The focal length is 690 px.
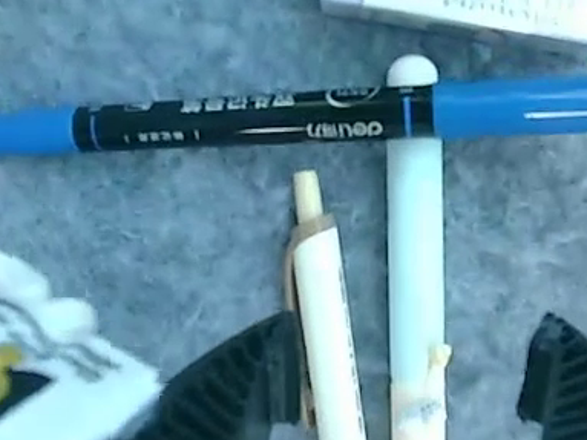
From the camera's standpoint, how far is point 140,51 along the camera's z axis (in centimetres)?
15.7

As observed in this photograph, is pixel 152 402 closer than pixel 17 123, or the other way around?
pixel 152 402

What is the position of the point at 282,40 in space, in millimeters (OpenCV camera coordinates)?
(-2, -40, 155)

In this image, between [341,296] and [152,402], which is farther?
[341,296]

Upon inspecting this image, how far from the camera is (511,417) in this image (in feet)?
0.522

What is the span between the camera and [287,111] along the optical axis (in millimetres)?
140

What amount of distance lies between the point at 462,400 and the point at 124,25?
0.115 metres

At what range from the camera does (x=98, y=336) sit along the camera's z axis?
0.164 m

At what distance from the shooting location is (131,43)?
15.7cm

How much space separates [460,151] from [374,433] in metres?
0.068

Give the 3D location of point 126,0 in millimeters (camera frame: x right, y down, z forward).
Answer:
(-37, -49, 156)

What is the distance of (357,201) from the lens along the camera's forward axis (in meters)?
0.157

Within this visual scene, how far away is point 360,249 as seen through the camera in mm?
158

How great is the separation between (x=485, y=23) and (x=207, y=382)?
0.088 m

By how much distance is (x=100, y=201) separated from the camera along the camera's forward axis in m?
0.160

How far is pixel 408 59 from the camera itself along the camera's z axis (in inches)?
5.78

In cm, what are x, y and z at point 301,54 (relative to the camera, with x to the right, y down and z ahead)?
(0.2, -3.7, 15.4)

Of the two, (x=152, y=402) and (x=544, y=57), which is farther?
(x=544, y=57)

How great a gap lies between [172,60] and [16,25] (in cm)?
3.5

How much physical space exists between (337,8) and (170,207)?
58 millimetres

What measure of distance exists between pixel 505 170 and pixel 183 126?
0.072 metres
